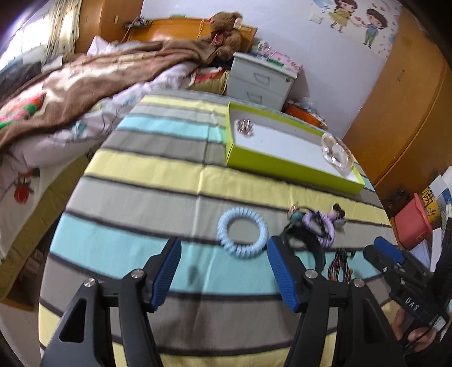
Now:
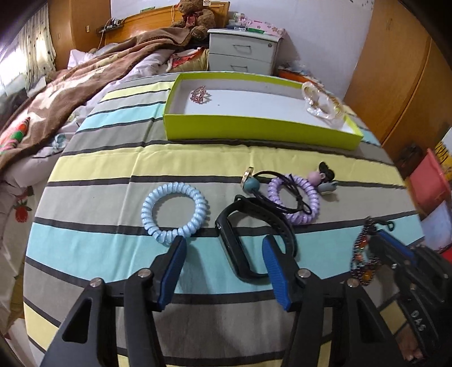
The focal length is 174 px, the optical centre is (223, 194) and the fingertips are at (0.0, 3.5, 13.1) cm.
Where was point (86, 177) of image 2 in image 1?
[144, 180]
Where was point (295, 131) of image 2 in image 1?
[318, 176]
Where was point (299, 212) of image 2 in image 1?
[323, 238]
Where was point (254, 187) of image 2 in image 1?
[299, 219]
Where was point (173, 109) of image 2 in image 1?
[233, 140]
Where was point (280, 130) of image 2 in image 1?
[308, 174]
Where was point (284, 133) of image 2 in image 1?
[311, 176]
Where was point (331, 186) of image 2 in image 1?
[343, 222]
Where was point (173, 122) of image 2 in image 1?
[236, 153]
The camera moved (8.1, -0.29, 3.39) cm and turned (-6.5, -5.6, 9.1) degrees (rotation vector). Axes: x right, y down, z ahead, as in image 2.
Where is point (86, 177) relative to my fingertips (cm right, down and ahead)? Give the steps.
In image 1: (144, 180)
Lens distortion: too large to triangulate
Depth ~ 15.0 cm
Right of the camera ~ -15.4 cm
Down from the camera ~ -1.9 cm
Offset = (right, down, depth) - fingertips = (-15.4, -1.9, 15.0) - (0.0, 3.5, 13.1) = (-15.4, -5.4, 1.9) cm
Between the fingers? no
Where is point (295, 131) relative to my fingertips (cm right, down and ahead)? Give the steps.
In image 1: (318, 176)
Lens distortion: too large to triangulate
Depth ~ 18.2 cm
Right of the camera ~ 8.5 cm
Down from the camera ~ -7.4 cm
Offset = (right, down, depth) - fingertips = (8.5, -7.4, 18.2) - (0.0, 3.5, 13.1) = (8.5, -10.9, 5.1) cm
Between the fingers? no
